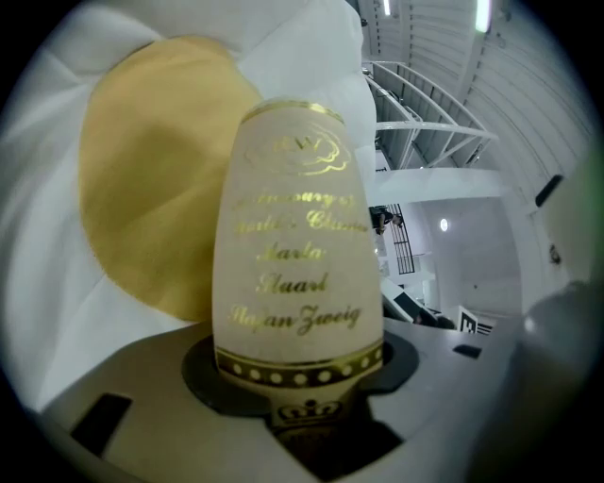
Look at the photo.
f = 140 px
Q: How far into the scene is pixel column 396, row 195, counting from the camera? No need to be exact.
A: 114 cm
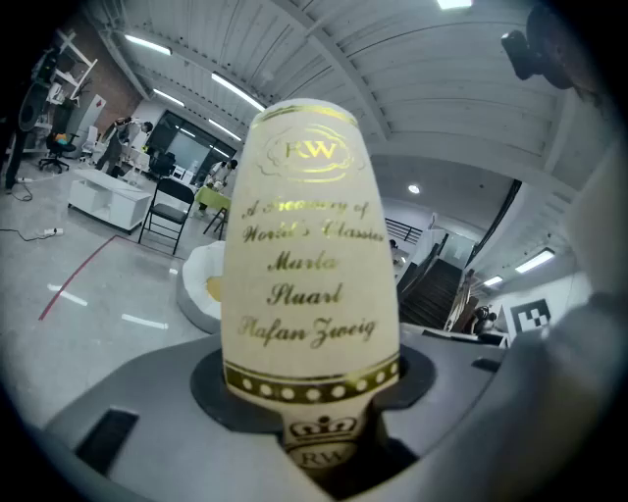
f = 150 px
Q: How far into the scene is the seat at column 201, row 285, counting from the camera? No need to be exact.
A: 98 cm
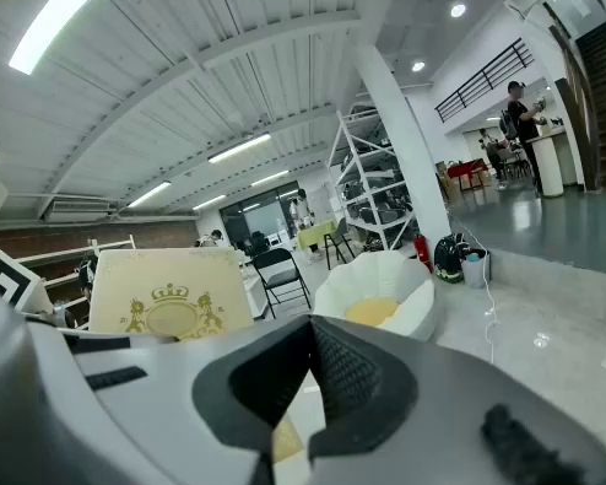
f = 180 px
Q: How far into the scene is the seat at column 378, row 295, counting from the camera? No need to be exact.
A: 142 cm
